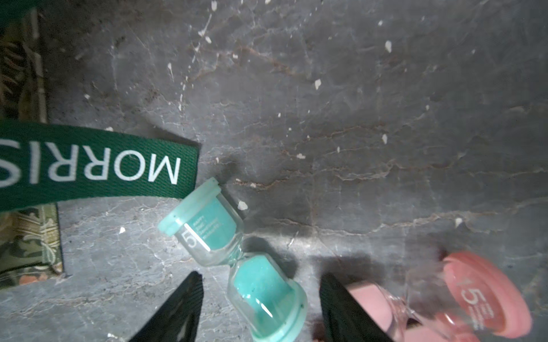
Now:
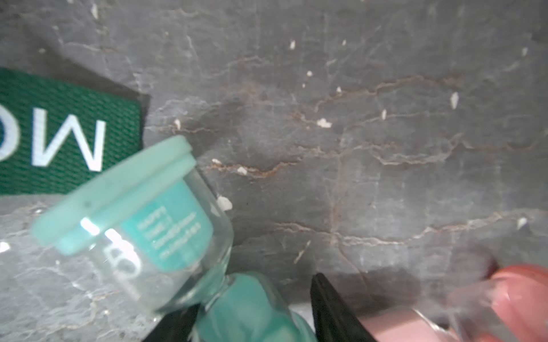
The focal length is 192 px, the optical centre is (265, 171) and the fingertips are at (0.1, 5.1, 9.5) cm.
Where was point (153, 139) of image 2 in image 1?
[203, 168]
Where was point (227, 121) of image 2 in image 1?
[244, 157]
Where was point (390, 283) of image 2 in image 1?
[360, 265]
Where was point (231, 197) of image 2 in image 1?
[247, 202]
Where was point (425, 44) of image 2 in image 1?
[359, 108]
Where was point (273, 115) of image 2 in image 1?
[270, 152]
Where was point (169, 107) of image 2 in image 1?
[213, 151]
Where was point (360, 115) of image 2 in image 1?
[323, 151]
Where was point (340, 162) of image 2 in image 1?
[313, 179]
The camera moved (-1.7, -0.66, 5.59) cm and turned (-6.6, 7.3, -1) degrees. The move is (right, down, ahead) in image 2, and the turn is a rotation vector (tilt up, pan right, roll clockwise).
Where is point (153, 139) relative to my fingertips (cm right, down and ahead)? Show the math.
Match in image 1: (203, 168)
Lens distortion: small
Corrected for the turn = (203, 168) rotated by (6.6, -7.3, 1) degrees = (174, 144)
Shift in x = 174 - 153 = 21 px
Pixels from centre = 174 - 265 = -91 px
Depth = (focal length · move right - pixels from centre · move ahead) / shift = (192 · (-1.7) - (-91) · 5.59) / 21 = (-326.4 - (-508.69)) / 21 = 182.29 / 21 = 8.7 cm
Right of the camera = (x - centre x) · depth / focal length = (153 - 265) · 8.7 / 192 = -5.1 cm
Down from the camera = (y - centre y) · depth / focal length = (139 - 171) · 8.7 / 192 = -1.4 cm
From the fingertips = (right, down, depth) - fingertips = (-5.1, -1.4, 8.7) - (0.1, 5.1, 9.5) = (-5.2, -6.5, -0.8) cm
Between the fingers? no
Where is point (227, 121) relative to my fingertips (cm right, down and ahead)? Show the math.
Match in image 1: (244, 157)
Lens distortion: small, but non-square pixels can throw off triangulation
Depth ≈ 7.9 cm
Right of the camera ≈ -1.6 cm
Down from the camera ≈ -1.9 cm
From the fingertips = (right, down, depth) - fingertips = (-1.6, -1.9, 7.9) - (0.1, 5.1, 9.5) = (-1.7, -7.0, -1.6) cm
Between the fingers? no
